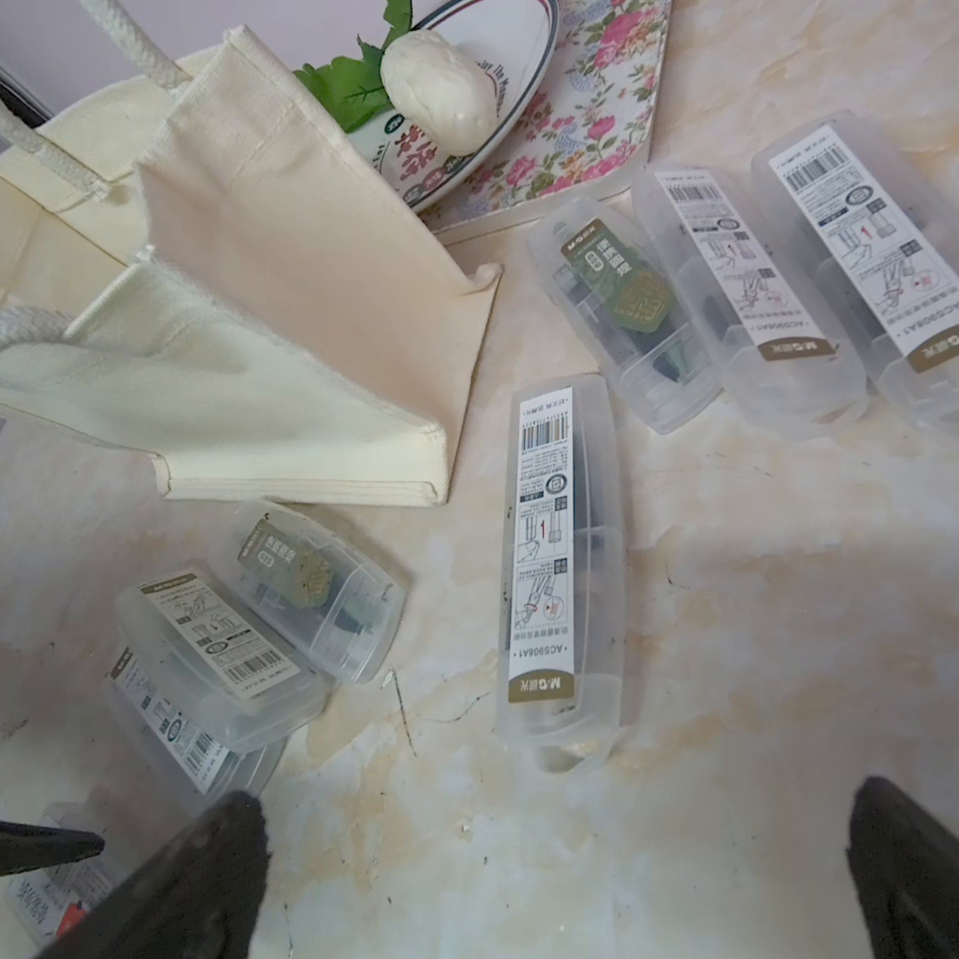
Q: Depth estimate for the floral tray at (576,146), please. Use a full sentence.
A: Relative to the camera, the floral tray sits at a depth of 32.9 centimeters.
Q: Forward gap along the approach axis between gripper tips and the plate at (499,20)? Use a full sentence.
A: The fingertips would draw level with the plate at (499,20) after a forward move of 41.4 centimeters.
Q: am I lined up on the floral tray to within 5 centimeters
A: no
Q: Tell me the up/down offset of the plate at (499,20) relative to the end effector's line of sight in the wrist image. Use a full sentence.
A: The vertical component of the plate at (499,20)'s offset from the gripper axis, in the wrist image, is 16.5 centimeters up.
Q: In which lateral direction, left or right, does the canvas bag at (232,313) sit relative to the gripper? Use a full sentence.
A: For alignment with the canvas bag, the direction of travel is left.
